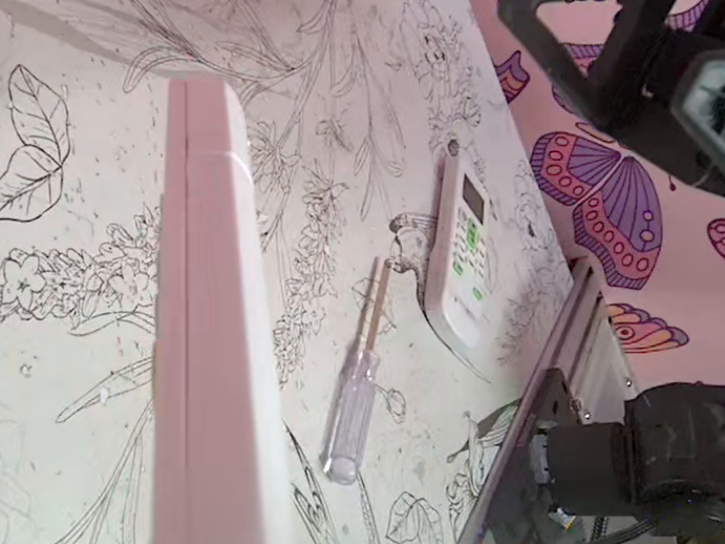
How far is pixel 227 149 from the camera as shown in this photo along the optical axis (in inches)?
5.15

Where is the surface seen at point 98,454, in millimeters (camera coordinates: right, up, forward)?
(-107, -67, 272)

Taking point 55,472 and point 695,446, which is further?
point 695,446

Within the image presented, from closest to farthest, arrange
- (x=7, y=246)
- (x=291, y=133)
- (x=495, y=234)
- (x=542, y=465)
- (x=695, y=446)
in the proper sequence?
(x=7, y=246) < (x=291, y=133) < (x=695, y=446) < (x=542, y=465) < (x=495, y=234)

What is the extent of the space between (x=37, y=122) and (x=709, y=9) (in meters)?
0.270

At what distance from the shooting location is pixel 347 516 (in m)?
0.401

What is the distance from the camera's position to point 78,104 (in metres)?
0.292

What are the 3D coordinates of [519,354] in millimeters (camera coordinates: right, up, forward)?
(125, -62, 650)

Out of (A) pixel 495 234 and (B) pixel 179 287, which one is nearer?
(B) pixel 179 287

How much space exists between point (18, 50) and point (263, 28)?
183 mm

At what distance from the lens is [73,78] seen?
0.962 ft

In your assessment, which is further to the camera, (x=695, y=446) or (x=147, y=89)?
(x=695, y=446)

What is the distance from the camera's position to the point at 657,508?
1.742 feet

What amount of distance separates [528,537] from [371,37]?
0.361 meters

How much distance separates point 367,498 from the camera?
16.57 inches

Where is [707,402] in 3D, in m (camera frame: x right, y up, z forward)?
(0.225, -0.079, 0.543)

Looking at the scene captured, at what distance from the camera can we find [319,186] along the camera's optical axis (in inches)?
17.35

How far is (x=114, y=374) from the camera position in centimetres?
28.5

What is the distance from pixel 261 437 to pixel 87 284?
0.719 ft

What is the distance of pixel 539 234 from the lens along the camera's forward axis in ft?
2.477

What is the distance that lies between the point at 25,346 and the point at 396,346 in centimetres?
26.9

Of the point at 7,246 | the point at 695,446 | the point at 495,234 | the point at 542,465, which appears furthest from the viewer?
the point at 495,234
